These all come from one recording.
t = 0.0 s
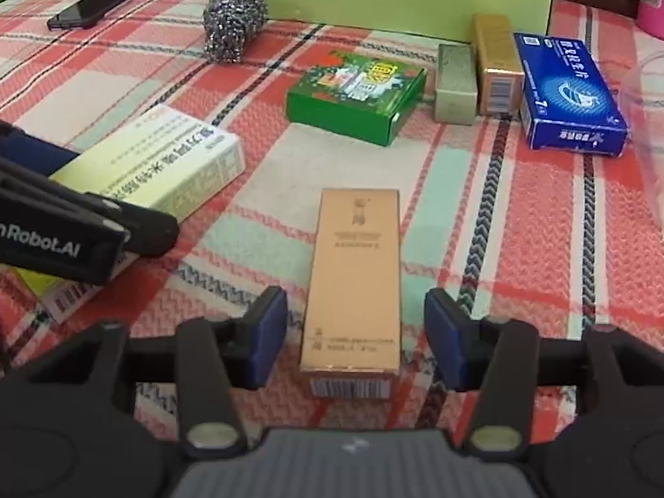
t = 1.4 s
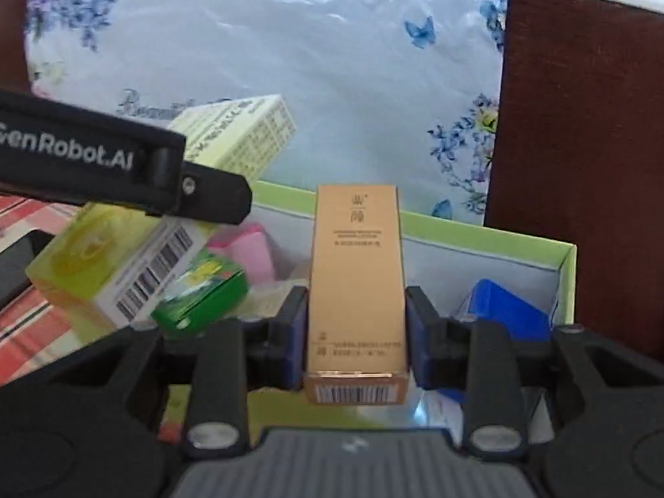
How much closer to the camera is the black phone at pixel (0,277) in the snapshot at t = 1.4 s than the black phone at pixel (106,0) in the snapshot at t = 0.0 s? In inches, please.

3.8 in

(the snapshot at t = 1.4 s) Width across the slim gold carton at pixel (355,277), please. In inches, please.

1.1 in

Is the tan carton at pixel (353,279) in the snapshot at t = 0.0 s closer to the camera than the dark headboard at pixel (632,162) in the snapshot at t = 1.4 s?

Yep

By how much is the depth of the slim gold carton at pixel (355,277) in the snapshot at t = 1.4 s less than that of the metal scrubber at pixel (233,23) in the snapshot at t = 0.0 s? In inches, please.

6.7 in

